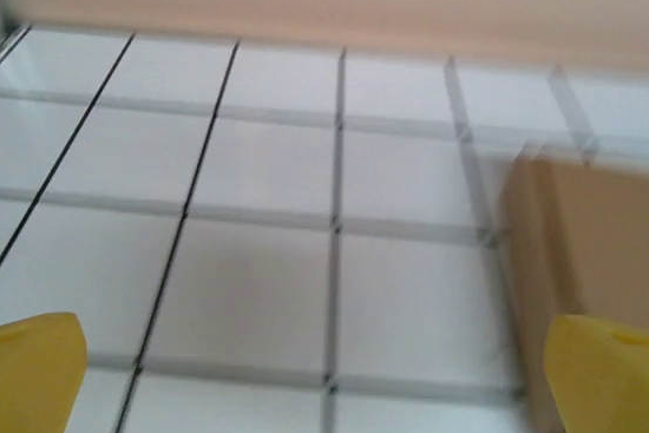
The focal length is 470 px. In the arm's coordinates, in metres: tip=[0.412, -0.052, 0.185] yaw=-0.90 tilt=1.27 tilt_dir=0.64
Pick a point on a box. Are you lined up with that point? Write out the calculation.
Box: pixel (597, 242)
Spot straight below the gripper: below the picture
Gap right in the picture: about 0.162 m
Gap up in the picture: about 0.105 m
Picture right, in the arm's axes = (cos(yaw), sin(yaw)) = (cos(-0.90), sin(-0.90)) = (0.622, -0.783)
Picture up, in the arm's axes = (-sin(yaw), cos(yaw)) = (0.783, 0.622)
Move = gap right * picture right + gap up * picture up = 0.162 * (0.622, -0.783) + 0.105 * (0.783, 0.622) = (0.183, -0.062) m
Target = tip + move = (0.412, -0.052) + (0.183, -0.062) = (0.595, -0.114) m
Distance to move = sqrt(0.183^2 + (-0.062)^2) = 0.193 m
Lined up (within 0.02 m)? 0.193 >= 0.02, so no
